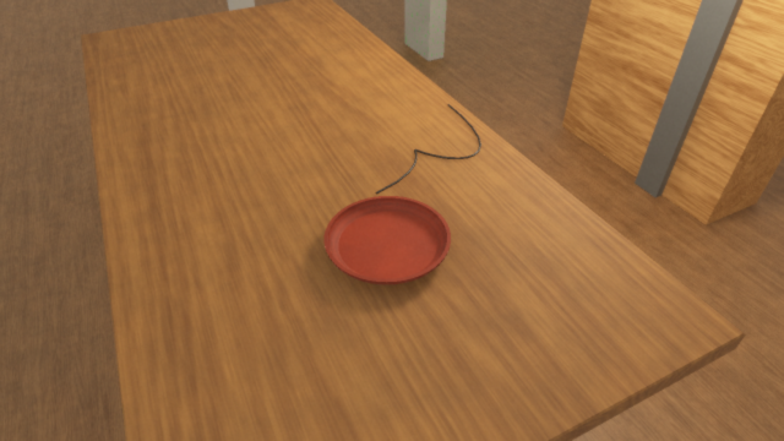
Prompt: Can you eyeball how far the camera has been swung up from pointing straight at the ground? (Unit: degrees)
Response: 49°.

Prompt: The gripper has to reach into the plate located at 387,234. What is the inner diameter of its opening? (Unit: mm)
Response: 153 mm.

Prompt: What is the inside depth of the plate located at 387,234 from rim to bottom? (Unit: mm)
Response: 15 mm.

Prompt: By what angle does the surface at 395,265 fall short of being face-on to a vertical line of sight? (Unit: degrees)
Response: 0°.

